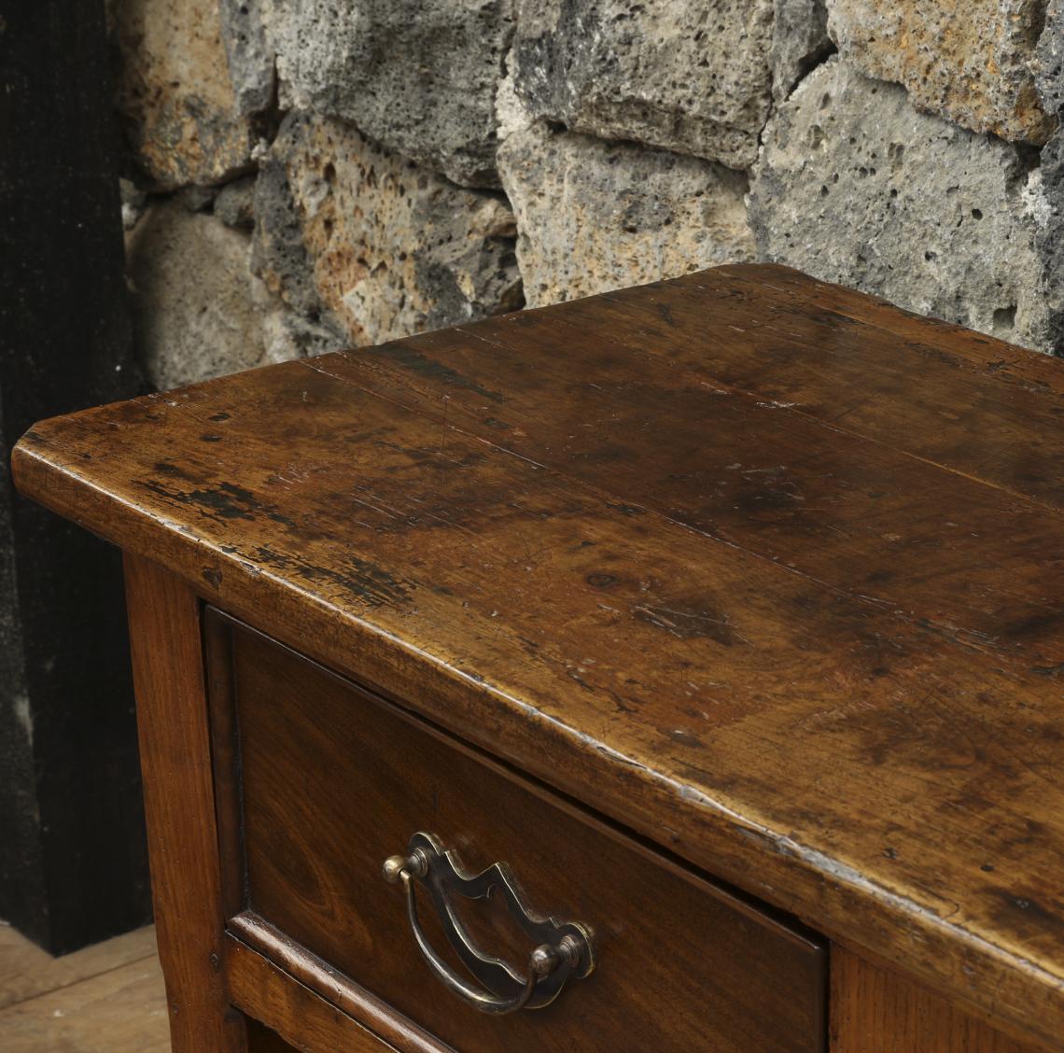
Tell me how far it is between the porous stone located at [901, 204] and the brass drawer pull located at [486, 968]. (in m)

0.62 m

